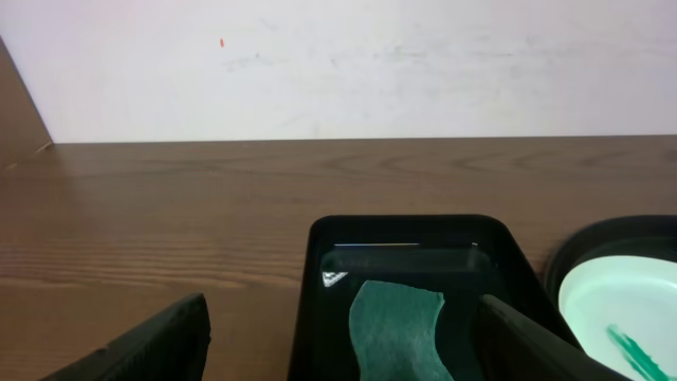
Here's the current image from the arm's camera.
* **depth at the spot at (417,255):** 14 in
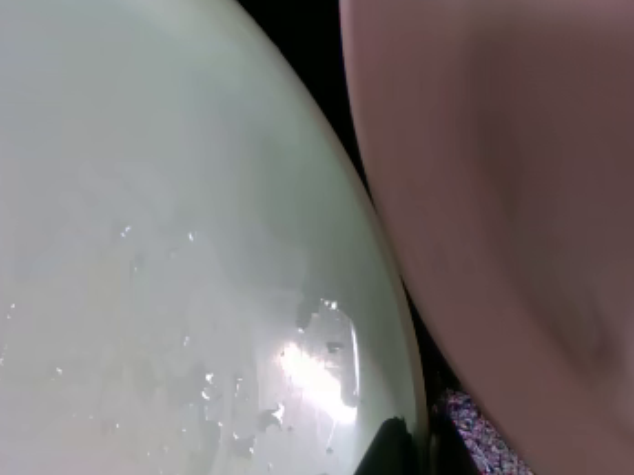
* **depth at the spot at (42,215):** 5 in
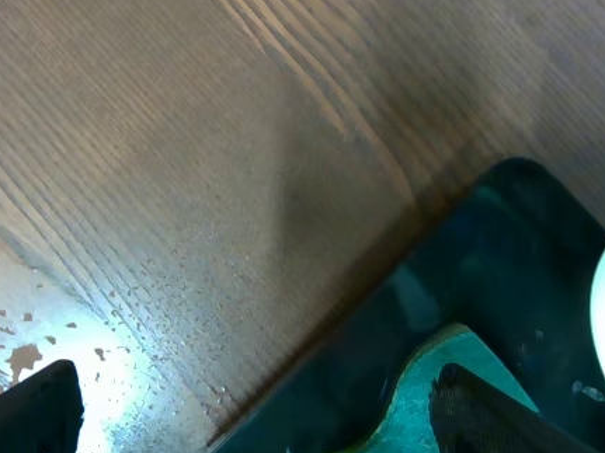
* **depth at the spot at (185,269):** 10 in
